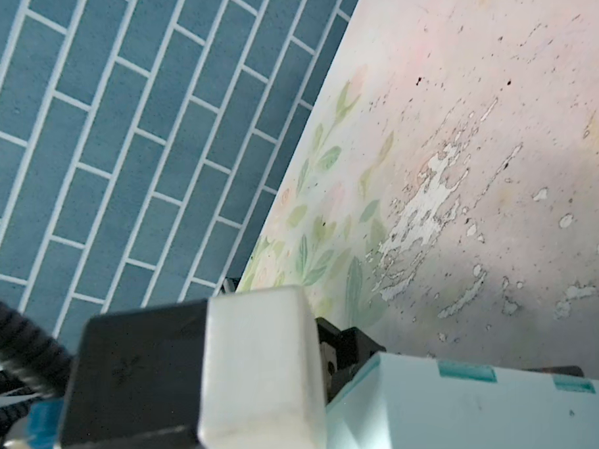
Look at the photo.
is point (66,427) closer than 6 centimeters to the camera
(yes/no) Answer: no
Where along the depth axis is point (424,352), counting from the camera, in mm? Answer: I'd say 248 millimeters.
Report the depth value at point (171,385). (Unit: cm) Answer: Maybe 9.0 centimeters.
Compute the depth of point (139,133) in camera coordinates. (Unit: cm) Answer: Somewhere near 63.3 centimeters.
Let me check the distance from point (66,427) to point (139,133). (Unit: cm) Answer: Roughly 57.6 centimeters.
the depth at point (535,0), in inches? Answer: About 10.4 inches.
